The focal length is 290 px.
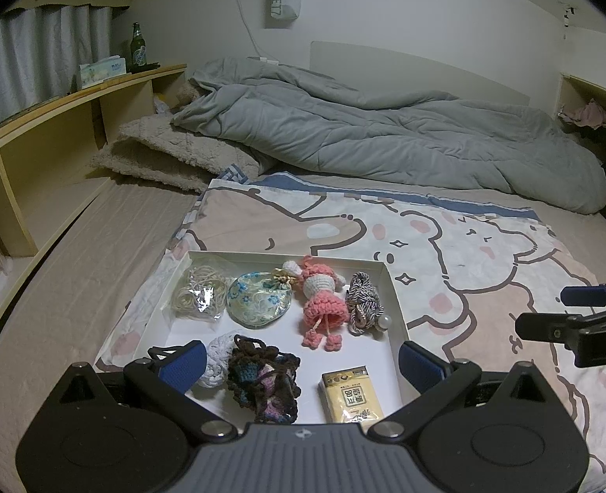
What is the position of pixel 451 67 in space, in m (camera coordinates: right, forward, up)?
(0.669, 1.026, 0.839)

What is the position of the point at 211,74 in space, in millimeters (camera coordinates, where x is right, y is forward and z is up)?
(-301, 827, 582)

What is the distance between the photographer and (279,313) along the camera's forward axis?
15.09 inches

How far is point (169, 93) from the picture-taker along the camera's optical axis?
3.592 ft

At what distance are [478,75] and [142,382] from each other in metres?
1.56

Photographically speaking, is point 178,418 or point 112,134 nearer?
point 178,418

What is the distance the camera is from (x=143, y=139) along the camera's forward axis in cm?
63.4

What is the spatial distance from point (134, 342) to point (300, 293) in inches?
9.70

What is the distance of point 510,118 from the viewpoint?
0.95 m

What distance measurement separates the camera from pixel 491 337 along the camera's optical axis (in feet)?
1.21

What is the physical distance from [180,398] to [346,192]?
657 mm

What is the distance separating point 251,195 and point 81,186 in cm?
54.4

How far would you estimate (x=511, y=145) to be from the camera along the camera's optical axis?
0.91 metres

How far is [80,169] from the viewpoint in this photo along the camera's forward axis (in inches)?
30.53

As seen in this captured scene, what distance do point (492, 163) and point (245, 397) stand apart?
0.99 meters

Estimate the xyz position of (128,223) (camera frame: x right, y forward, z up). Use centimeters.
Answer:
(-39.3, 57.5, 6.1)

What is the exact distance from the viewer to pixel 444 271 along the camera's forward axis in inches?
19.25

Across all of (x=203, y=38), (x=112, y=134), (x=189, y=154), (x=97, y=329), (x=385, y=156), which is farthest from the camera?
(x=203, y=38)

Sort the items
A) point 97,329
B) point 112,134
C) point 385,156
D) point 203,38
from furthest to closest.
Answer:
point 203,38, point 112,134, point 385,156, point 97,329

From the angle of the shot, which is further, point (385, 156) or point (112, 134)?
point (112, 134)

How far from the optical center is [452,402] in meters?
0.07

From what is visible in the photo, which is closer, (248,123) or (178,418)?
(178,418)

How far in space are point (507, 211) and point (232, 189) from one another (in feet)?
2.47
